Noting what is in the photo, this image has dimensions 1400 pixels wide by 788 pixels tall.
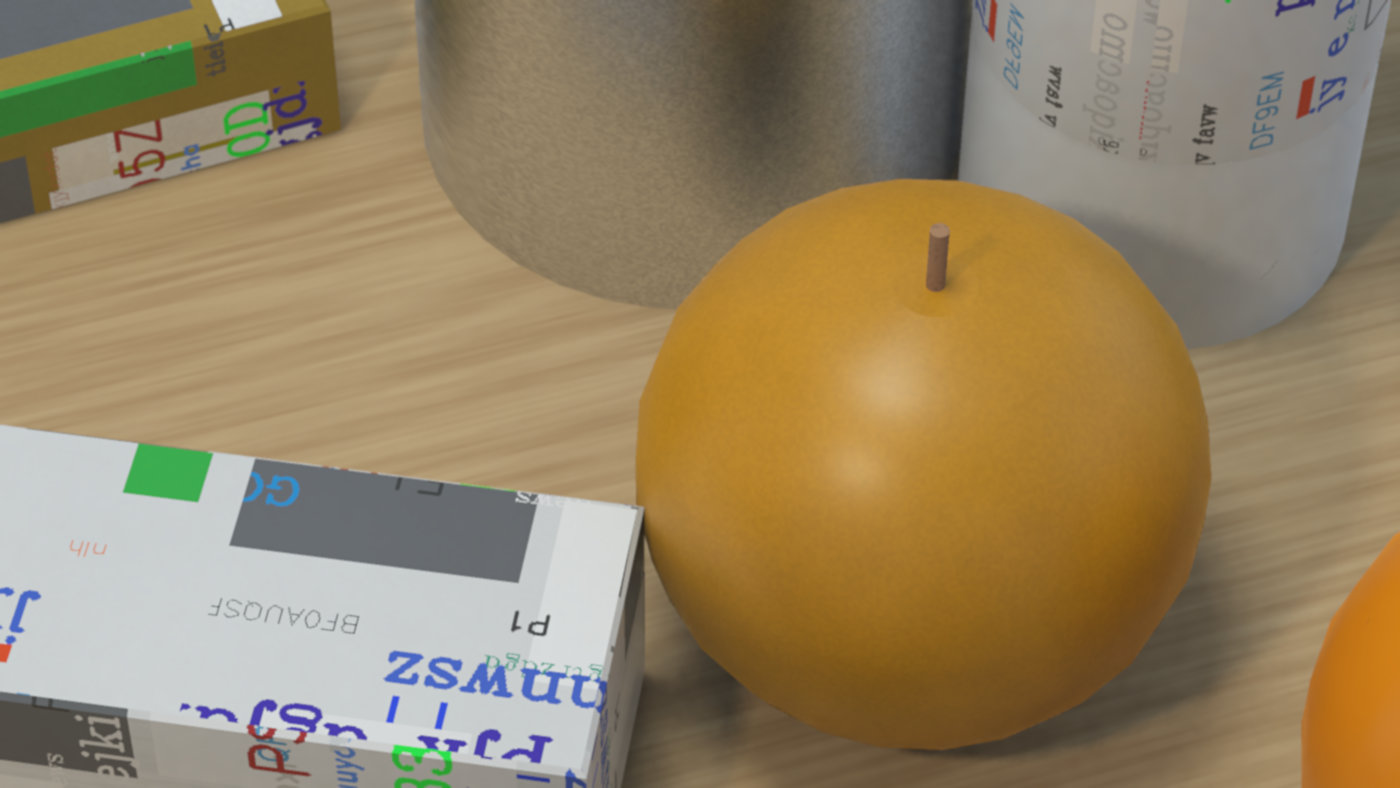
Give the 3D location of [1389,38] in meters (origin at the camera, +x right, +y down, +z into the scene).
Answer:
(0.111, -0.057, 0.636)

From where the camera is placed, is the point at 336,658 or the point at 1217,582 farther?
the point at 1217,582

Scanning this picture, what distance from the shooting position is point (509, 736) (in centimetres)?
49.9

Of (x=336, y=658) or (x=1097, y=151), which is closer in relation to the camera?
(x=336, y=658)

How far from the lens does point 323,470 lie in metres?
0.527

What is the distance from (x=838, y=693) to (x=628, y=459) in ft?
0.258

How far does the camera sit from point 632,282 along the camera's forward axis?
593mm

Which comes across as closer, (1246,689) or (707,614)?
(707,614)

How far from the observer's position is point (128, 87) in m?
0.596

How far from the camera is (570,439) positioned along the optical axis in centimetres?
58.0

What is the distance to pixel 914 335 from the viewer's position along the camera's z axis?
19.67 inches

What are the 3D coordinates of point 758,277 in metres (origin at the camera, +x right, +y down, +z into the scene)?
(0.008, -0.015, 0.513)

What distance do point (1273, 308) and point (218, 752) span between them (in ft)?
0.595

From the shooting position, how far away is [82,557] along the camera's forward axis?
1.697 ft

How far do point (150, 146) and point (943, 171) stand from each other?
0.122 meters

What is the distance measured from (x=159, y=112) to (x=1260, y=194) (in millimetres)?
167

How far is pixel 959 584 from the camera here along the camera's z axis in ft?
1.628

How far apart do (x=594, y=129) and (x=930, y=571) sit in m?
0.106

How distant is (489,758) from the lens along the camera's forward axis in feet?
1.630

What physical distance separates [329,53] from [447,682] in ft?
0.451

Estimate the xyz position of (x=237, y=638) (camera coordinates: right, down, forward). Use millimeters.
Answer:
(-59, 31, 509)
